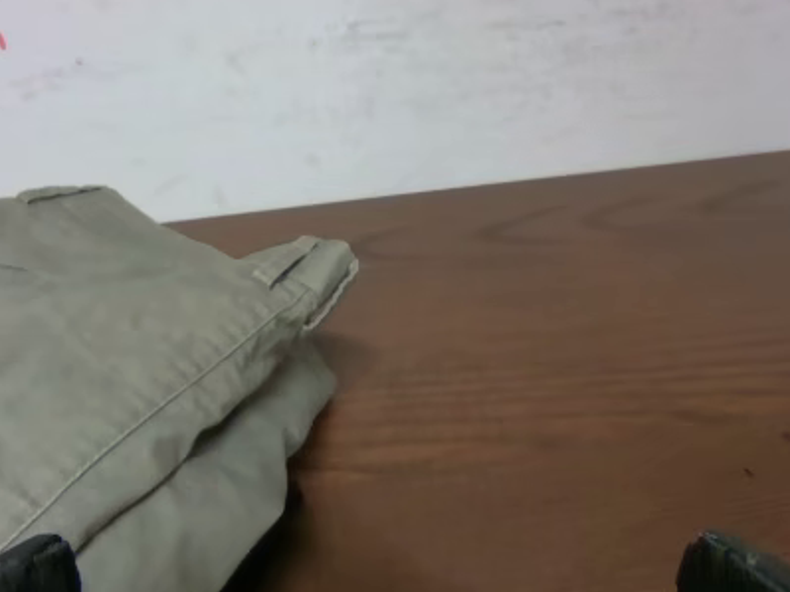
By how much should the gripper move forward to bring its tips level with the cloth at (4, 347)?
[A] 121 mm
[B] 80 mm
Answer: A
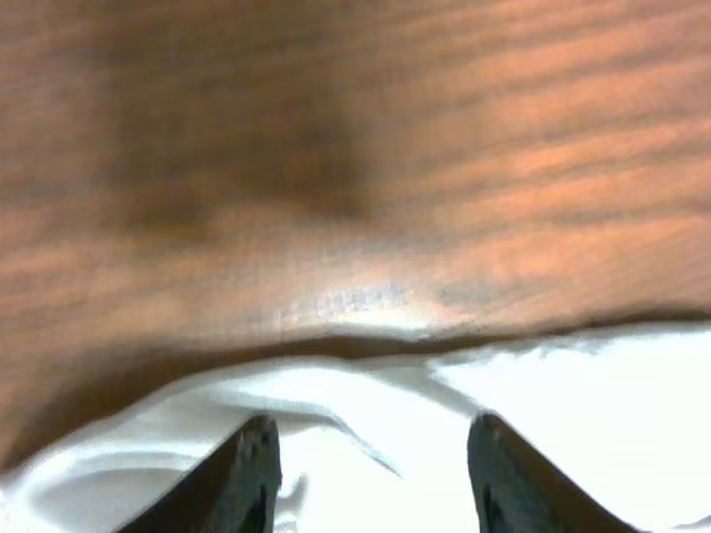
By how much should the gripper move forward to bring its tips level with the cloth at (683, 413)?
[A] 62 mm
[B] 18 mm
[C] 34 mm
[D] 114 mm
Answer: A
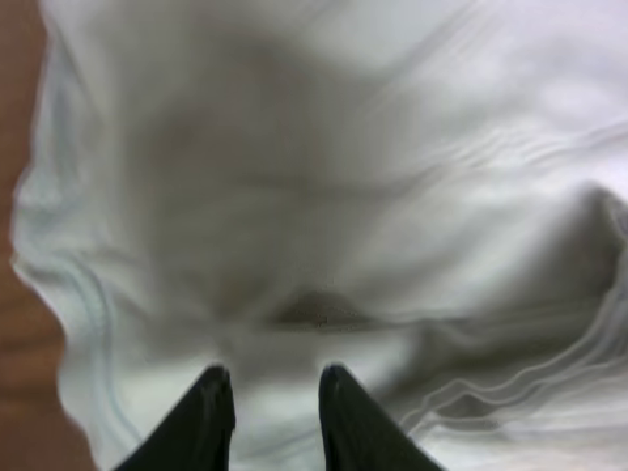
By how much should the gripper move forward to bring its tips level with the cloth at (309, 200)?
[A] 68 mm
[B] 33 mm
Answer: A
